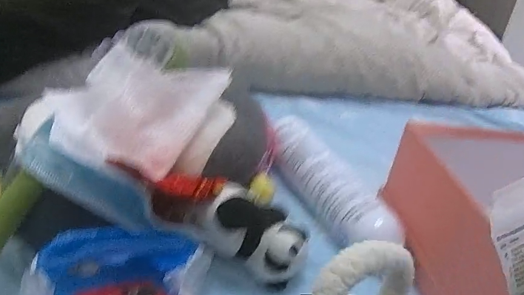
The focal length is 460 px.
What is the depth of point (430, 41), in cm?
102.7
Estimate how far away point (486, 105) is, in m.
0.86
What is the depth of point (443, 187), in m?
0.41
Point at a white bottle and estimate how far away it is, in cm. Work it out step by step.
Pixel: (353, 215)
Edge pixels: (312, 209), (352, 170)
Apparent size = √((352 − 312)² + (209 − 170)²) = 56 px
True size ≈ 5.8 cm
Distance from the camera = focal length × true size ÷ apparent size = 460 × 5.8 ÷ 56 = 47.6 cm
